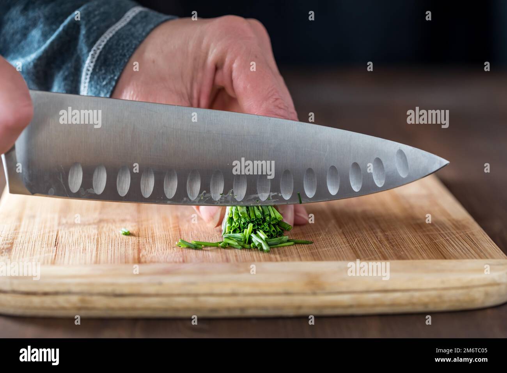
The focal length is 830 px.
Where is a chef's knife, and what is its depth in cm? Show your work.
Position in the image: (197, 155)
Opposite edges: (8, 151), (446, 164)
Apparent span = √((446 − 8)² + (164 − 151)²) = 438 px
Real span ≈ 20.5 cm
Depth = focal length × real span / apparent span = 830 × 20.5 / 438 = 38.8 cm
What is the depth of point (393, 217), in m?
0.42
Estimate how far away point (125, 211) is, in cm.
42.3
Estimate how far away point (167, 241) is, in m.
0.39
